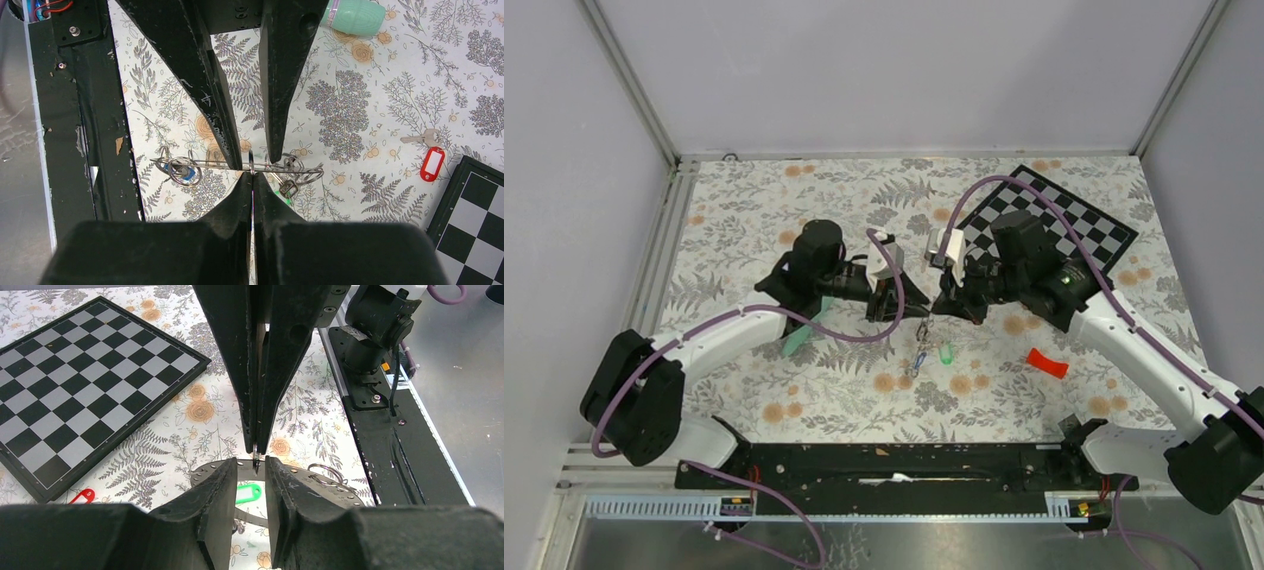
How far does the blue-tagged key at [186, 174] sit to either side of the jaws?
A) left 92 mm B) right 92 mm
A
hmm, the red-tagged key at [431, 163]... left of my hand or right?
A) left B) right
B
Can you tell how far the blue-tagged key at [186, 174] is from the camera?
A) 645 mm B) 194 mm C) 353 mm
C
